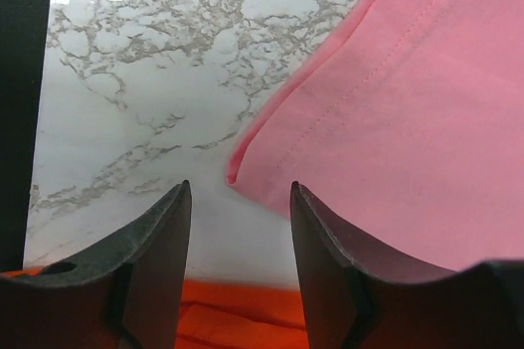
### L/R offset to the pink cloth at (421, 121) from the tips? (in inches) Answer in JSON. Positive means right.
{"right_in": 3.0}

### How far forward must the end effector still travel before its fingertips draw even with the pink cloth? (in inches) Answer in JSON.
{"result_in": 1.1}

